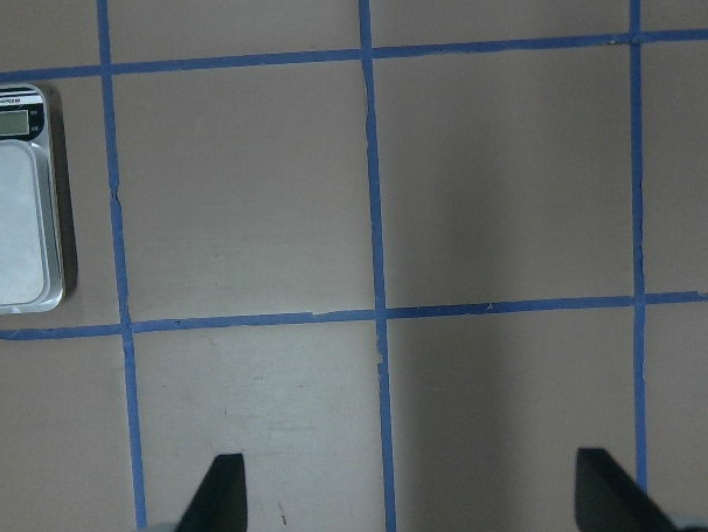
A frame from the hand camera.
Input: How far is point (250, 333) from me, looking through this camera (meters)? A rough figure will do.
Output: about 0.51 meters
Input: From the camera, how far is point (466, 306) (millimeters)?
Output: about 504 millimeters
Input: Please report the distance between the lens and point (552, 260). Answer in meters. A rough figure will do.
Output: about 0.50 meters
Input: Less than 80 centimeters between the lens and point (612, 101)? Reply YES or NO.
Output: YES
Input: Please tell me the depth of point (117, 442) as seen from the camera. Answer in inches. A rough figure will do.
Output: about 21 inches
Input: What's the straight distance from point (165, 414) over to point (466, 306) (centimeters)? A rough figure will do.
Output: about 30 centimeters
